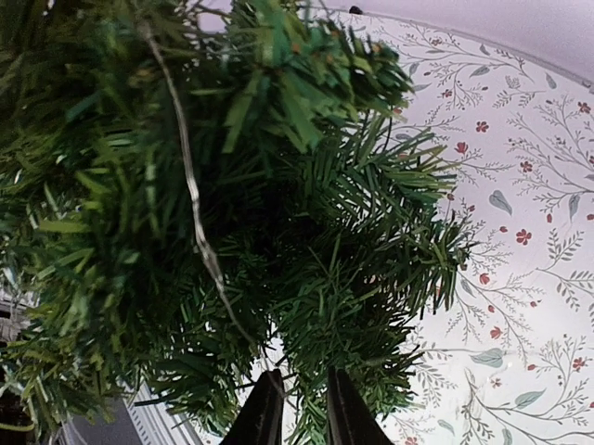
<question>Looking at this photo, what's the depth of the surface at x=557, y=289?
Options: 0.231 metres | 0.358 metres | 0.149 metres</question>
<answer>0.231 metres</answer>
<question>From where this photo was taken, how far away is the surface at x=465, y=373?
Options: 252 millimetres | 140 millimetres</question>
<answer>252 millimetres</answer>
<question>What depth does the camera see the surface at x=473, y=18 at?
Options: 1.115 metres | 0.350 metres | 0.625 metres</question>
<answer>0.350 metres</answer>
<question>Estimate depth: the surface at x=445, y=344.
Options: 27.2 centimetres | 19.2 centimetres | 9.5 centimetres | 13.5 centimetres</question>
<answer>27.2 centimetres</answer>
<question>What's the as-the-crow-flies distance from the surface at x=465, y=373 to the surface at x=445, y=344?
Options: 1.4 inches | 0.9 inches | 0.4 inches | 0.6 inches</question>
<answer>1.4 inches</answer>
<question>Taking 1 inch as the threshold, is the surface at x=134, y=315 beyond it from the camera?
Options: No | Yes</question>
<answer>Yes</answer>
